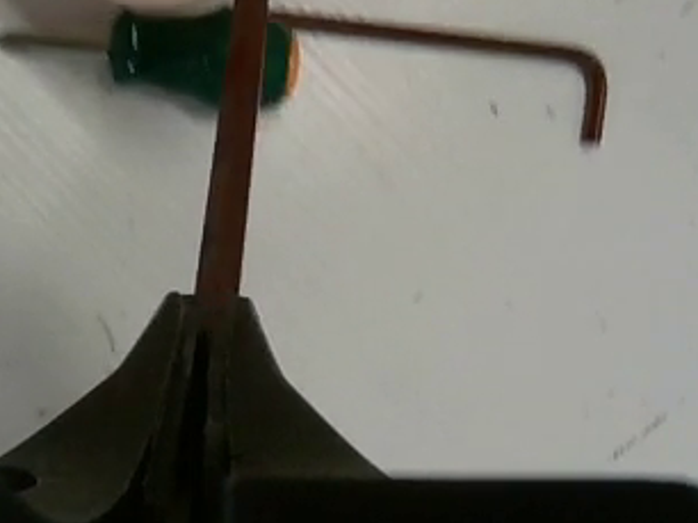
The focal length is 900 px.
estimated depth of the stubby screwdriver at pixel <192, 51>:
27.9 centimeters
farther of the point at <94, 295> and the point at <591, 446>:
The point at <591, 446>
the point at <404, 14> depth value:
31.7 centimeters
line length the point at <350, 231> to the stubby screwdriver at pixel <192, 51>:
8.8 centimeters
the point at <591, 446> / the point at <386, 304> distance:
10.2 centimeters
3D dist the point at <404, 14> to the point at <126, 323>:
14.7 centimeters
